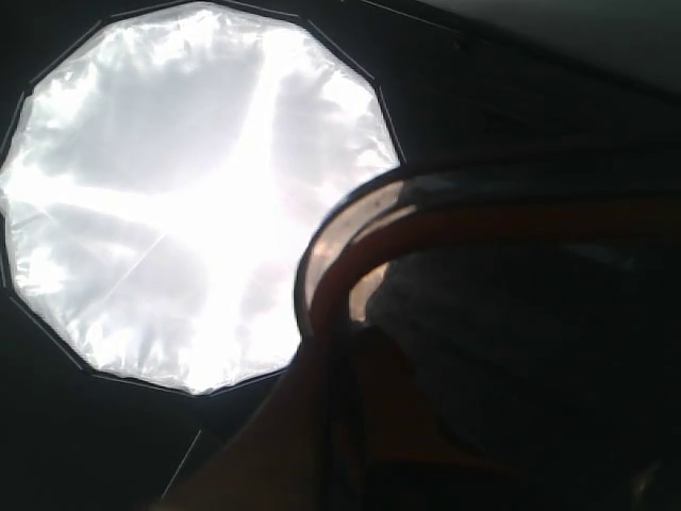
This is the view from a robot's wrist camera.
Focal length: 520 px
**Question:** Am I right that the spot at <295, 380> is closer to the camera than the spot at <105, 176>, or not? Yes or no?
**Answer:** Yes.

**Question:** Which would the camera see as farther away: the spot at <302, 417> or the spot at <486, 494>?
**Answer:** The spot at <302, 417>.

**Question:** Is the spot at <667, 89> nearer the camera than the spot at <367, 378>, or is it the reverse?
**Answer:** The spot at <367, 378>.

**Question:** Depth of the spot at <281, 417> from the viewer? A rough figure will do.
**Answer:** 0.08 m.

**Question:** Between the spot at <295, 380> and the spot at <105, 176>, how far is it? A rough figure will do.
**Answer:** 1.02 m.

